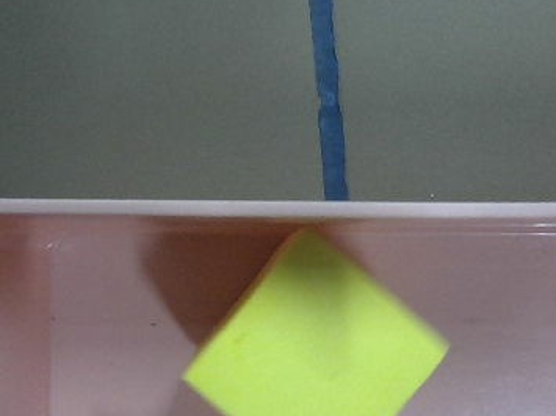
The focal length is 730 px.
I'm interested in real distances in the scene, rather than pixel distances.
Say how far the spot at (x=94, y=362) is from the spot at (x=0, y=352).
=> 2 inches
Now find how far the spot at (x=194, y=333) is from the spot at (x=415, y=66).
=> 6 inches
the depth at the spot at (x=194, y=333)?
=> 12 inches
Camera-to-spot at (x=506, y=310) range?
=> 12 inches
Range to the spot at (x=537, y=344)?
=> 12 inches
Depth of the spot at (x=0, y=352) from the viewer?
=> 10 inches
